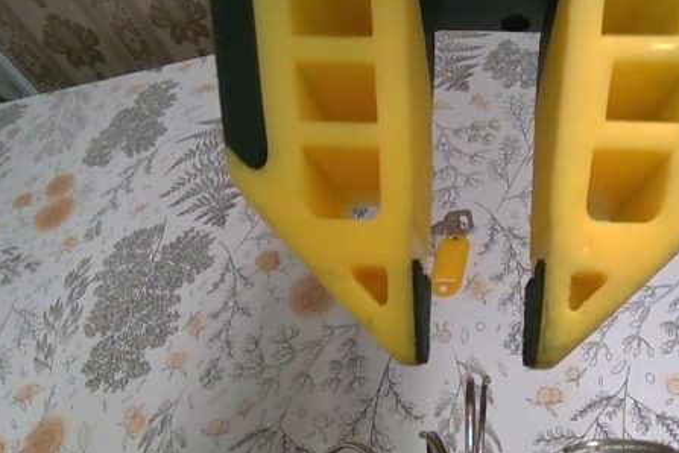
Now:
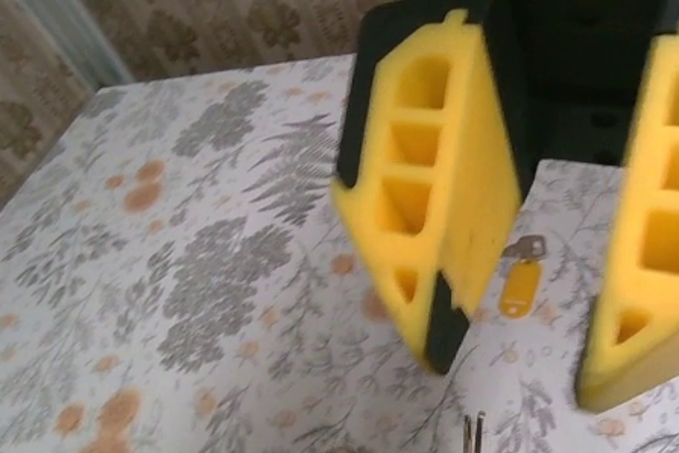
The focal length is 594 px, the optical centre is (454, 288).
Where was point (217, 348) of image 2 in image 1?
[144, 363]
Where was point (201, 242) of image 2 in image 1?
[119, 254]
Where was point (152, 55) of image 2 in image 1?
[54, 63]
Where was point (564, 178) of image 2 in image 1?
[486, 149]
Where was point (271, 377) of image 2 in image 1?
[202, 386]
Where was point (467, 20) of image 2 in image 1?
moved
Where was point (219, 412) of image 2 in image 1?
[151, 429]
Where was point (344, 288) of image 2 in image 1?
[271, 285]
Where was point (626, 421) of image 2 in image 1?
[564, 388]
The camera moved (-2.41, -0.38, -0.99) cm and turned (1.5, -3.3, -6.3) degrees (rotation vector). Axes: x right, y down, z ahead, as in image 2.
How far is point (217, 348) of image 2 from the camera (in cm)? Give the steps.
Match in image 1: (144, 363)
Lens distortion: small
Without the rotation = (144, 363) rotated by (-1.5, 3.3, 6.3) degrees = (178, 345)
Disparity in x = 178 - 217 = -39 px
Pixels from centre = 178 - 454 = -276 px
Depth = (focal length · move right - pixels from centre · move ahead) / disparity = (594 · (-2.41) - (-276) · (-0.99)) / (-39) = (-1431.54 - 273.24) / (-39) = -1704.78 / (-39) = 43.7 cm
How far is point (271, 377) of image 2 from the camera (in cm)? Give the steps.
Match in image 1: (202, 386)
Lens distortion: small
Without the rotation = (202, 386) rotated by (-1.5, 3.3, 6.3) degrees = (231, 374)
Disparity in x = 231 - 271 = -40 px
Pixels from centre = 231 - 454 = -223 px
Depth = (focal length · move right - pixels from centre · move ahead) / disparity = (594 · (-2.41) - (-223) · (-0.99)) / (-40) = (-1431.54 - 220.77) / (-40) = -1652.31 / (-40) = 41.3 cm
